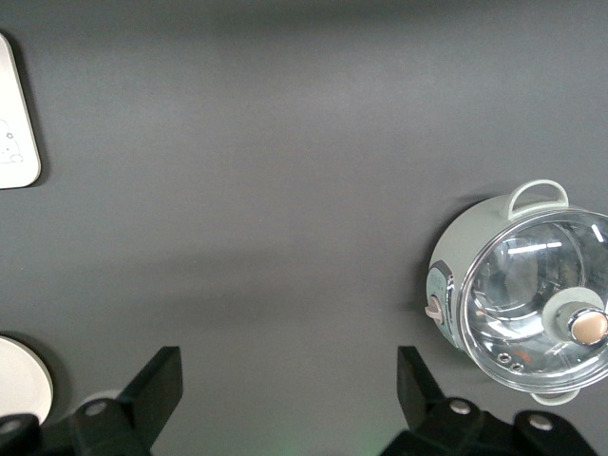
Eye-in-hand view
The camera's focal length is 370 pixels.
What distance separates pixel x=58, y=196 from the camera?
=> 22.0 in
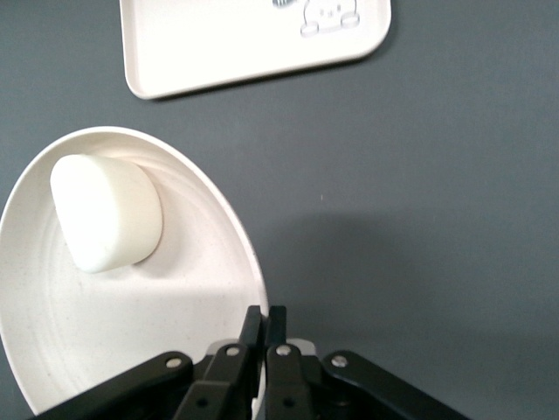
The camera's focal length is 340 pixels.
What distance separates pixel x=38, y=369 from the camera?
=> 8.6 in
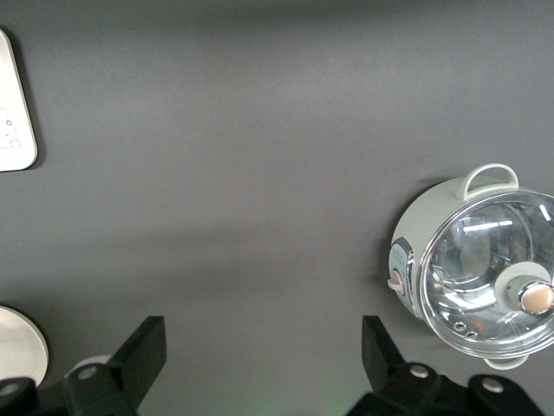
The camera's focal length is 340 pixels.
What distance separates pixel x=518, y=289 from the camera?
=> 15.9 in
